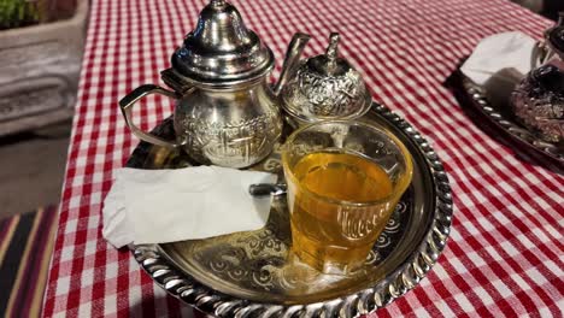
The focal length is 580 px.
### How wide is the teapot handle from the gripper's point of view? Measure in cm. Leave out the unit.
4

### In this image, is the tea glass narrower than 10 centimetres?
Yes

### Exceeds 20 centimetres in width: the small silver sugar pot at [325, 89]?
No

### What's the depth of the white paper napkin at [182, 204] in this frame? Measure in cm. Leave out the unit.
38

